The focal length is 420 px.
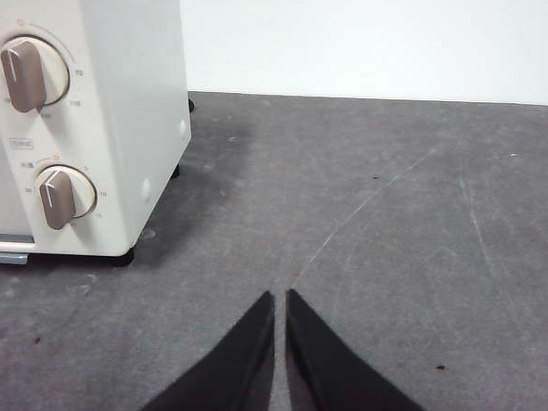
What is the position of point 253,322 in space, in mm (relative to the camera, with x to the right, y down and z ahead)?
(-5, 28, 99)

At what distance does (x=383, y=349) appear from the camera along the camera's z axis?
0.847ft

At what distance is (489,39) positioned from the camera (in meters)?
0.620

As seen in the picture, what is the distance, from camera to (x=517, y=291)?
0.305 m

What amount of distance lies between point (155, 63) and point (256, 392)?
0.280 meters

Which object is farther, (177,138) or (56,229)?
(177,138)

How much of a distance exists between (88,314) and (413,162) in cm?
36.9

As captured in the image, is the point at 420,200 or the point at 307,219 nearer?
the point at 307,219

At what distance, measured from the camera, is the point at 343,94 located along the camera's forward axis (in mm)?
677

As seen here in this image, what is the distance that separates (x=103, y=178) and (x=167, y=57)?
133mm

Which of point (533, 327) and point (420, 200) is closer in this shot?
point (533, 327)

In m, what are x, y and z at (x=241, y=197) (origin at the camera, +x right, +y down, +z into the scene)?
(-0.032, -0.008, 0.409)

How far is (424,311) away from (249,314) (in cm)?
21.8

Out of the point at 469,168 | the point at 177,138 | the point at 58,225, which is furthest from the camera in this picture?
the point at 469,168

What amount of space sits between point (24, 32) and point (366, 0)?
1.672 ft

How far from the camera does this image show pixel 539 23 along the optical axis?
604mm

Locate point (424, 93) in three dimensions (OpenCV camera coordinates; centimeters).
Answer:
(24.2, -18.0, 67.1)

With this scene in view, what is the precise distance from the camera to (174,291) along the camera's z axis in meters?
0.297

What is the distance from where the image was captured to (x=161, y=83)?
325 millimetres

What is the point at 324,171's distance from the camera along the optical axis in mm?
460

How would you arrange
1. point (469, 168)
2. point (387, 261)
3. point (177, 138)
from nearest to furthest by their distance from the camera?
point (387, 261) < point (177, 138) < point (469, 168)

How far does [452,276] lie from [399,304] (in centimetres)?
5.6

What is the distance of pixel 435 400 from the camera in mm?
231
